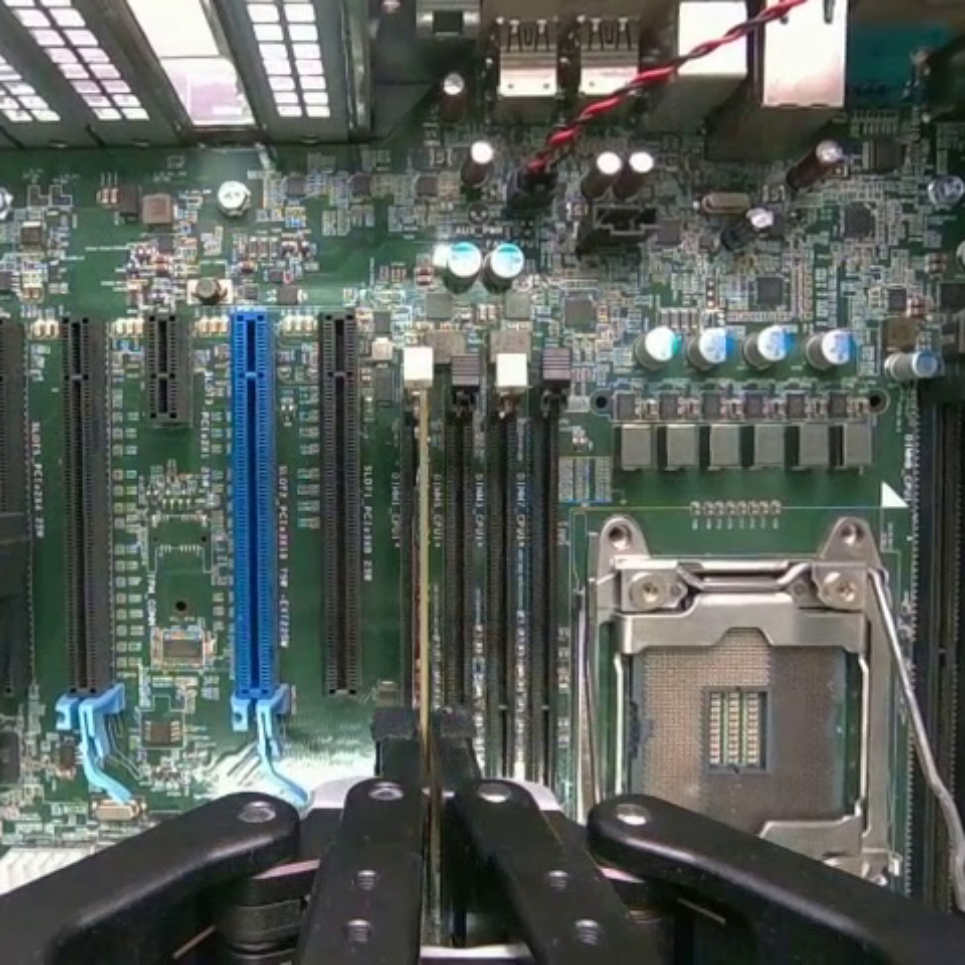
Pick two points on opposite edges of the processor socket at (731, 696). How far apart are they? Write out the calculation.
True size: about 7.5 cm
Endpoints: (581, 696), (891, 698)
Size in pixels = sqrt((891 - 581)^2 + (698 - 696)^2) = 310 px
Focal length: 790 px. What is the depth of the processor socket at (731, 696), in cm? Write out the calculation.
Depth = focal length * true size / size in pixels = 790 * 7.5 / 310 = 19.1 cm
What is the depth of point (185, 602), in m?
0.20
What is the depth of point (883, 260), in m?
0.19
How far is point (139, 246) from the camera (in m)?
0.19
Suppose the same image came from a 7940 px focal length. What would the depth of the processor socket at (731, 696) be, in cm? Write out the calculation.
Depth = focal length * true size / size in pixels = 7940 * 7.5 / 310 = 192.1 cm
